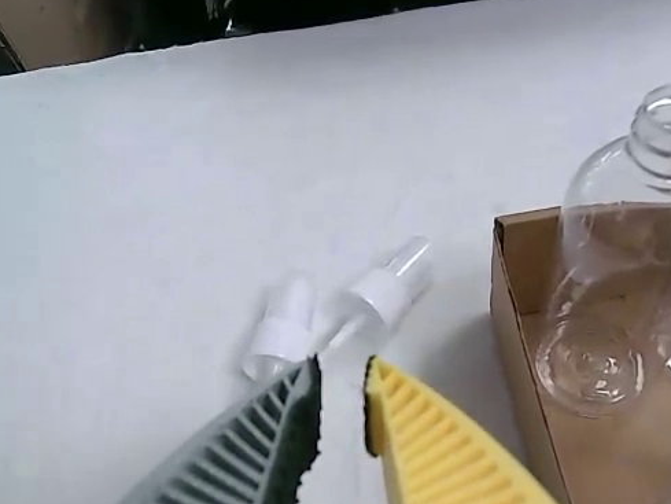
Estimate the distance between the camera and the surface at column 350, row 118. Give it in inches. 14in
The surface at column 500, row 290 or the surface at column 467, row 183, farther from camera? The surface at column 467, row 183
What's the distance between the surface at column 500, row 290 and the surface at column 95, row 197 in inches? 9in
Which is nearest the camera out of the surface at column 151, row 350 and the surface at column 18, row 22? The surface at column 151, row 350
